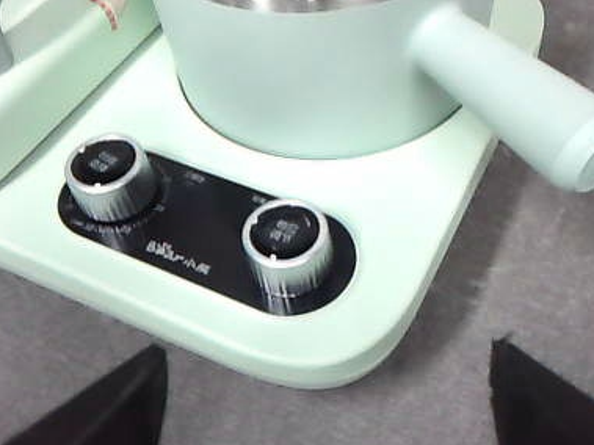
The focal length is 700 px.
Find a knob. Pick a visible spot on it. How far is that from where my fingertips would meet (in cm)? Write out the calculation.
Where the fingertips would meet: pixel (330, 366), depth ≈ 12.3 cm
Knob: pixel (112, 179), depth ≈ 28.6 cm
Forward = object depth − fingertip depth = 28.6 − 12.3 = 16.3 cm
Right of the fingertips ≈ -8.7 cm
Down from the fingertips ≈ -3.7 cm
Total distance = √(forward² + right² + down²) = √(16.3² + (-8.7)² + (-3.7)²) = 18.8 cm
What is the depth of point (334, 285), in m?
0.270
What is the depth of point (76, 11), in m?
0.336
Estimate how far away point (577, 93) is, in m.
0.233
